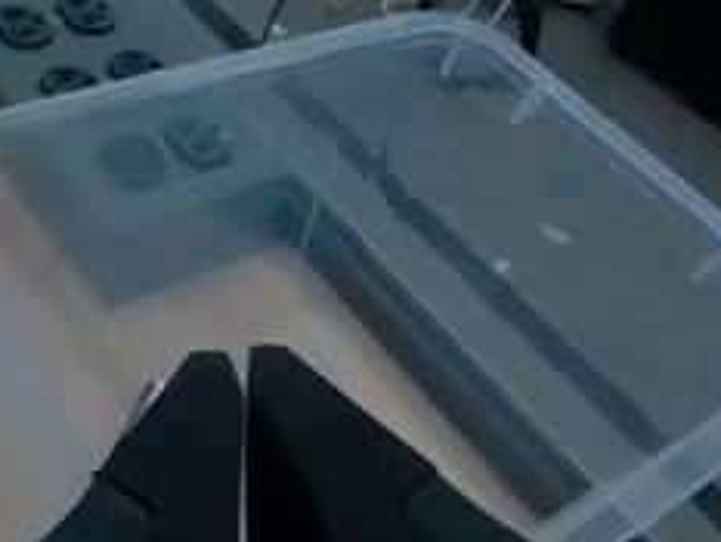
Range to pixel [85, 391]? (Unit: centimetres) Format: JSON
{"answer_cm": 40.8}
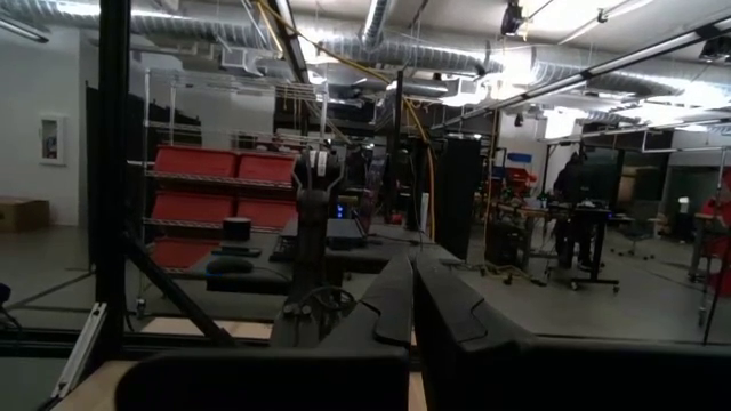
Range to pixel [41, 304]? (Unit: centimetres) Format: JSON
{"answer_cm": 269.0}
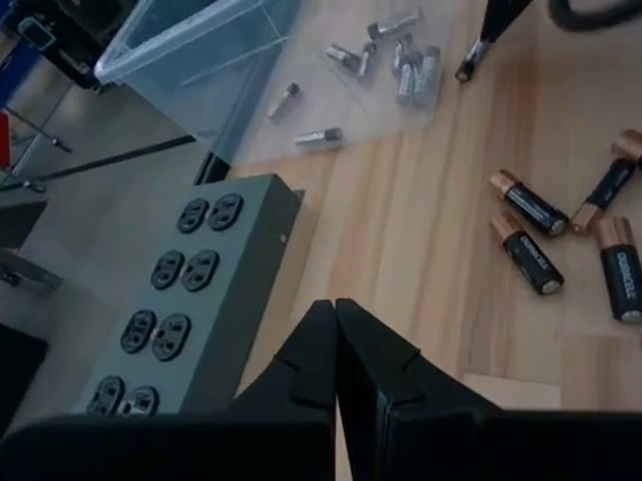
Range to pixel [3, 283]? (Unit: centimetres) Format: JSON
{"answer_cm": 268.3}
